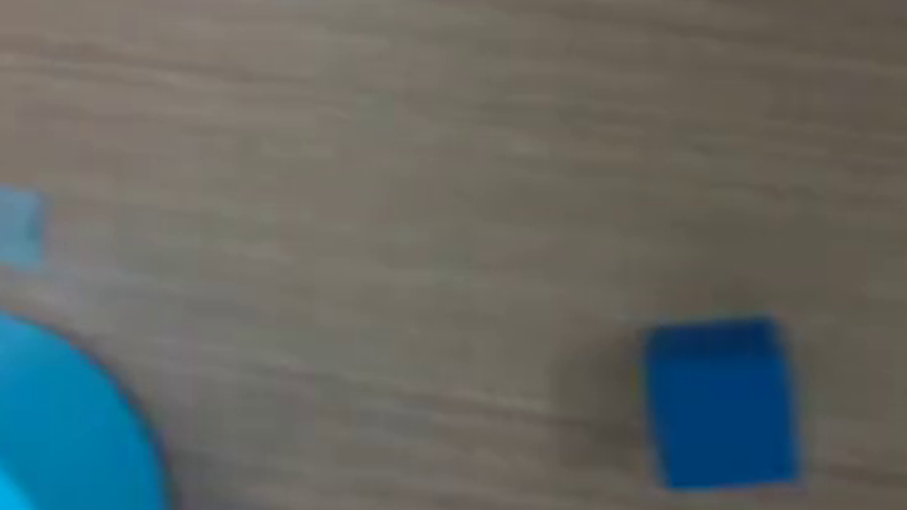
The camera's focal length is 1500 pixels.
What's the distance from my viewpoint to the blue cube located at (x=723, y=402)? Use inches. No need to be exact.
11 inches.
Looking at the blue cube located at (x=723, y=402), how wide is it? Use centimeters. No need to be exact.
3 centimeters.
